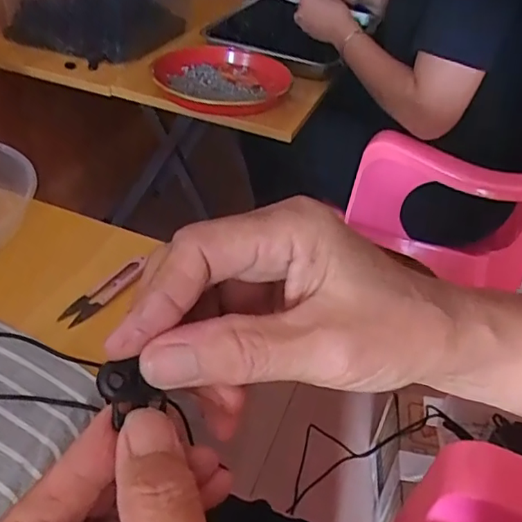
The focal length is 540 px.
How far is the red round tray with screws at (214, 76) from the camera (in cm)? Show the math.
Edges: (152, 70), (290, 88)
True span ≈ 21.9 cm
Apparent span = √((290 - 152)² + (88 - 70)²) = 139 px
Distance = focal length × true span / apparent span = 540 × 21.9 / 139 = 85.1 cm
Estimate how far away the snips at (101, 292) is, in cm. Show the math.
Edges: (57, 321), (146, 257)
True span ≈ 10.1 cm
Apparent span = √((146 - 57)² + (321 - 257)²) = 110 px
Distance = focal length × true span / apparent span = 540 × 10.1 / 110 = 49.6 cm
